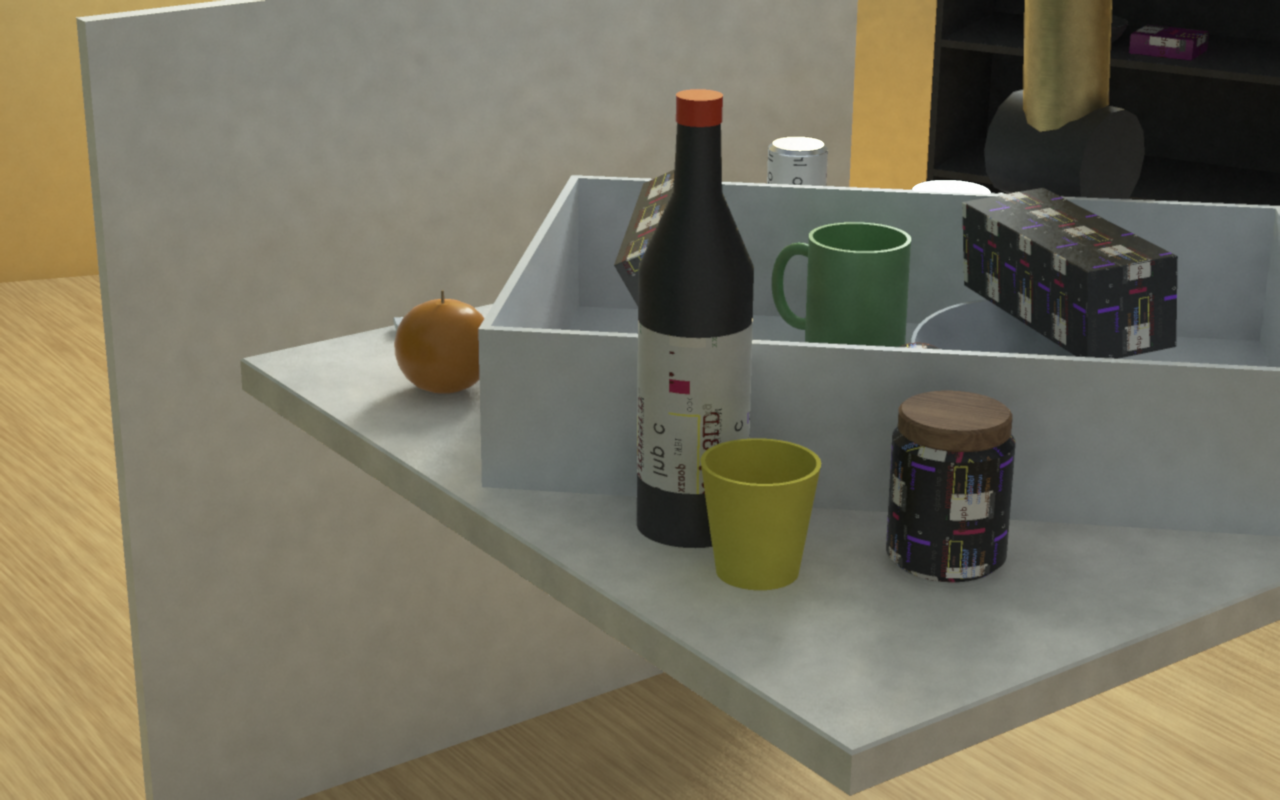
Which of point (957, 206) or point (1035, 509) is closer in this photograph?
point (1035, 509)

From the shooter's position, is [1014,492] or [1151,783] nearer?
[1014,492]

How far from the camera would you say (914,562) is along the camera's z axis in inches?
54.93

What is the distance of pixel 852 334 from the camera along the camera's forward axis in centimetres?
171.4

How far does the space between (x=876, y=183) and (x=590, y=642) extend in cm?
204.7

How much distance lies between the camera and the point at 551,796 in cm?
227.6

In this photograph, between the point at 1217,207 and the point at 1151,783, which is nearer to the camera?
the point at 1217,207

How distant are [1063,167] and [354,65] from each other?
2.215 ft

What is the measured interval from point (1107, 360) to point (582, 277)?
22.80 inches

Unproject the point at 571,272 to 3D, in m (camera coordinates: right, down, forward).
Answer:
(-0.059, -0.109, 1.842)

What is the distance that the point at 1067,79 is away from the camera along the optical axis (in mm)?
1832

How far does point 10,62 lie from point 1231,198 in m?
2.070

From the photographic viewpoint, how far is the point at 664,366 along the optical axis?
1401 millimetres

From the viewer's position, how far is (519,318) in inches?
63.22

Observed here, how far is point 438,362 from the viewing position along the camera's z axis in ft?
5.457

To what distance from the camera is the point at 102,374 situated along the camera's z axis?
3.427 metres

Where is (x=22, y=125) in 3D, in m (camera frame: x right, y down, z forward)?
(-1.083, -0.481, 3.763)
